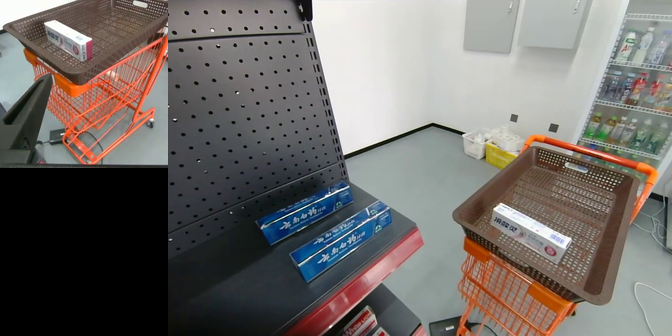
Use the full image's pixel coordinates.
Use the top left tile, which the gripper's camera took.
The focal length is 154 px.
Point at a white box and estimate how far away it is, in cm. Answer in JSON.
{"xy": [68, 39], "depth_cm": 40.9}
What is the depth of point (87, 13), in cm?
61.2
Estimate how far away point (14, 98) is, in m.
1.430
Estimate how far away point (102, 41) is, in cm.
50.3
